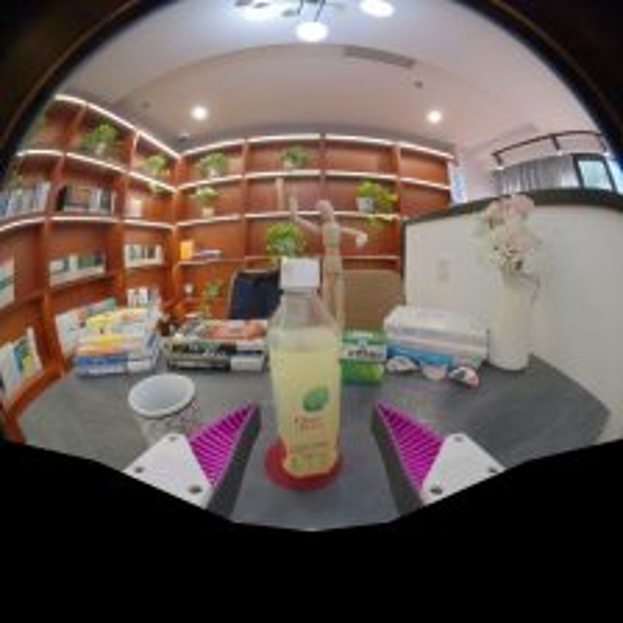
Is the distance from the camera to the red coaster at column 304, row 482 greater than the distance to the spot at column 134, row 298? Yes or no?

No

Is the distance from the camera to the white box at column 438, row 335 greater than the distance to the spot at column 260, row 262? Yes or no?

No

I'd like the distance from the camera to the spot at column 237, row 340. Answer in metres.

Around 0.490 m.

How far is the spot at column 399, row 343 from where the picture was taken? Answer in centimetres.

The depth is 49.8 cm.

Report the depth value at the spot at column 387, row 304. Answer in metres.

Roughly 1.207 m.

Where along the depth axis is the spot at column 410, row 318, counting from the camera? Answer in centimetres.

51.9 cm.

